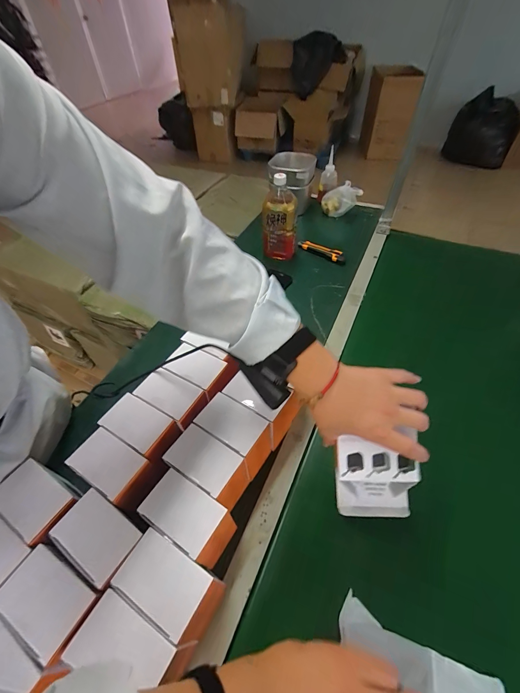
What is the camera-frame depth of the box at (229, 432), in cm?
49.2
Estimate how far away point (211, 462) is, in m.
0.43
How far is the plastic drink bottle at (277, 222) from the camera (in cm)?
84.8
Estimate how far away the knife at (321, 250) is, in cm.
91.0
